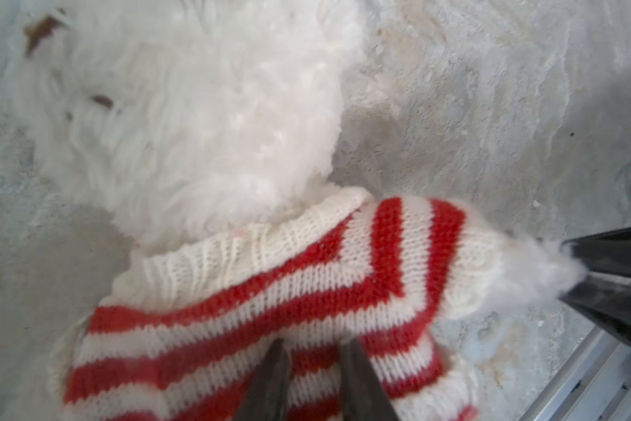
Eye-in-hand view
<question>In 3D, how far are the fingertips from the fluffy white plush teddy bear?</question>
<answer>9.6 centimeters</answer>
<question>The red-and-white striped knit sweater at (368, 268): lateral and vertical shift needed to align the TCP?</question>
<answer>Right by 1.8 centimeters, up by 2.5 centimeters</answer>
<question>Is the red-and-white striped knit sweater still farther away than 2 centimeters along the line the tool tip is pointing?</question>
<answer>No</answer>
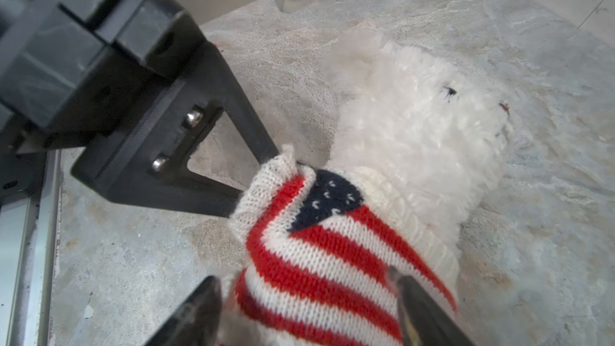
<question>In 3D, how far are the fingertips from the fluffy white plush teddy bear?</question>
<answer>3.6 centimeters</answer>
<question>The red-and-white striped knit sweater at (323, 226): lateral and vertical shift needed to align the TCP?</question>
<answer>Right by 0.9 centimeters, up by 1.4 centimeters</answer>
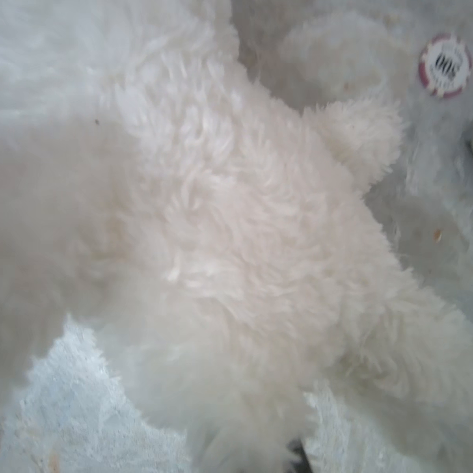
<question>In 3D, how far are the fingertips from the poker chip at (445, 58)?</question>
<answer>25.3 centimeters</answer>
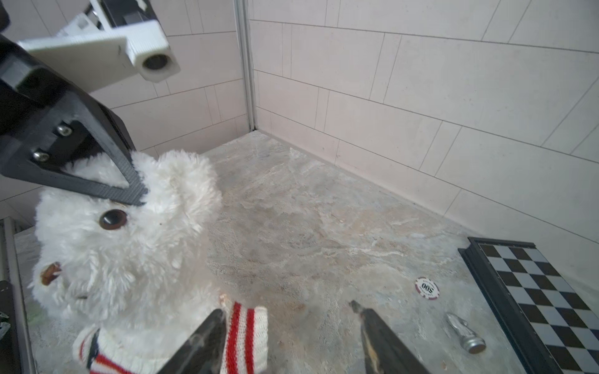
<question>In 3D, how far are the fingertips from the teddy bear?</question>
<answer>11.2 centimeters</answer>
